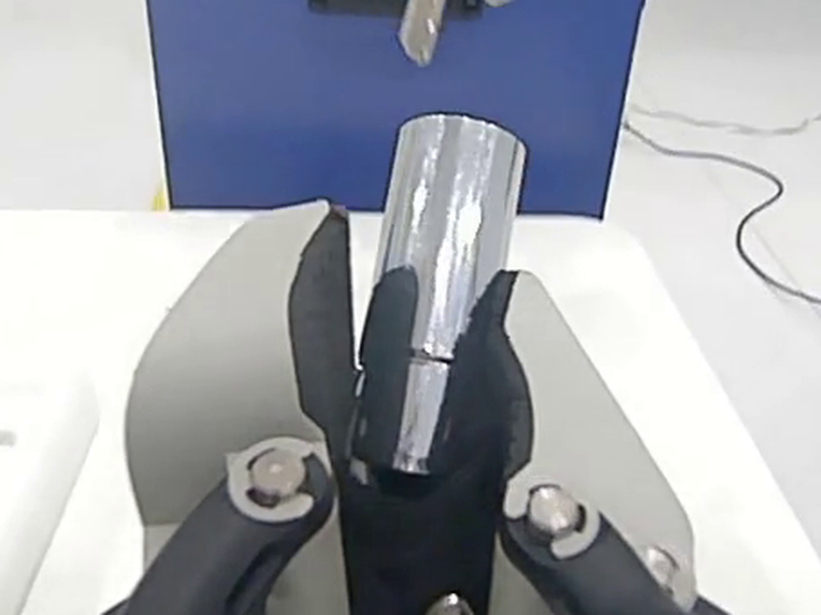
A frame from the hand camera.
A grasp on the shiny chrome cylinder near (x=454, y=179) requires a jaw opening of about 1.4 cm.
